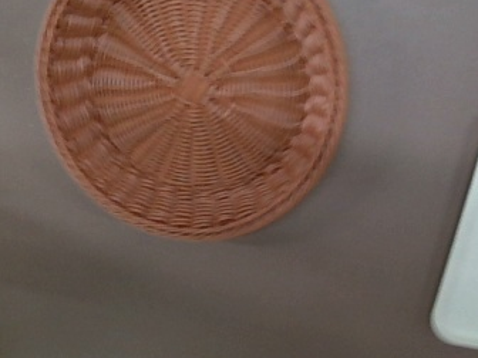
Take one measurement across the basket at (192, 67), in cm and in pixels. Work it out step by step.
Real size ≈ 28.9 cm
Opposite edges: (39, 78), (344, 78)
Size in the image = 344 - 39 = 305 px
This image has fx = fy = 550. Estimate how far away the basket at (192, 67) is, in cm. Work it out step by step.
Depth = focal length * real size / size in the image = 550 * 28.9 / 305 = 52.1 cm
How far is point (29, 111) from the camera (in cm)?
59.7
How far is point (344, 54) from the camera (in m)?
0.53
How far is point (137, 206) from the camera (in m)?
0.57
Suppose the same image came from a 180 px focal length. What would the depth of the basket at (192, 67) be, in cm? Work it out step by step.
Depth = focal length * real size / size in the image = 180 * 28.9 / 305 = 17.1 cm
